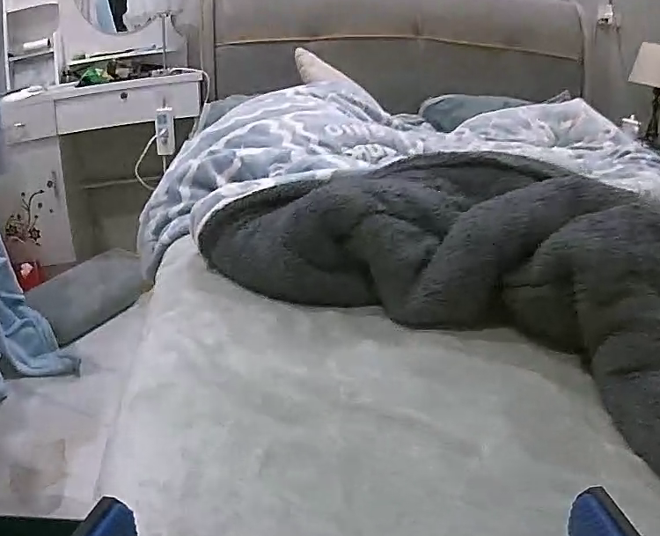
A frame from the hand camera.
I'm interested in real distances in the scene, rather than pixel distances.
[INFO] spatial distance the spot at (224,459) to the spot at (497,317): 12.8 in
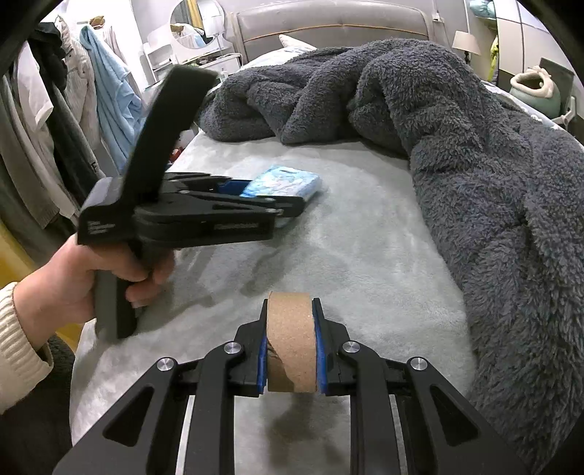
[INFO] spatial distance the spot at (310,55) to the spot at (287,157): 10.7 in
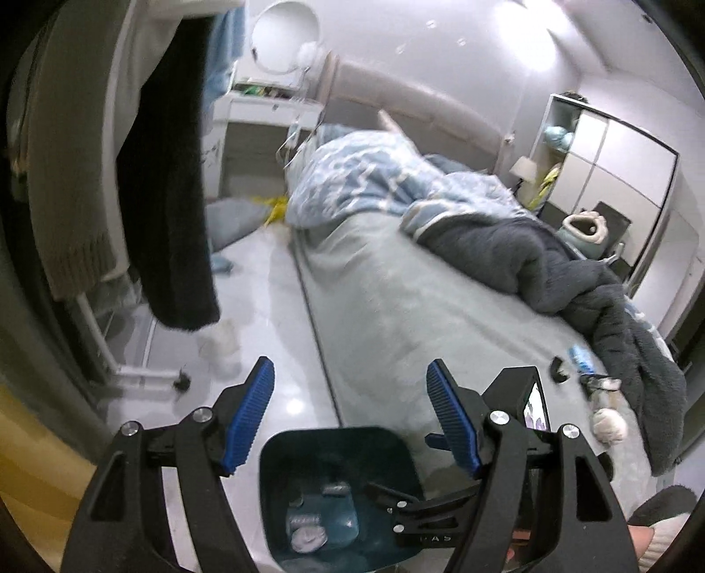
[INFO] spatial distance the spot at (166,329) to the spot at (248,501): 22.2 in
